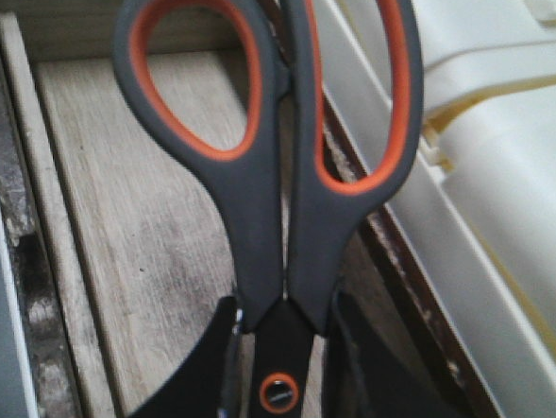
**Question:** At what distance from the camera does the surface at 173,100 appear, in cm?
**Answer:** 27.3

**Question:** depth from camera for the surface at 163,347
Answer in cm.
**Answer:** 21.0

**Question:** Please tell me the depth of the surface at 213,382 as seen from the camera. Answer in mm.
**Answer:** 84

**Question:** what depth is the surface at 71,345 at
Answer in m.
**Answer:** 0.166

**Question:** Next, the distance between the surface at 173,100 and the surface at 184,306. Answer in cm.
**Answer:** 12.3

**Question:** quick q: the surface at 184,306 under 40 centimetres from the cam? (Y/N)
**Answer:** Y.

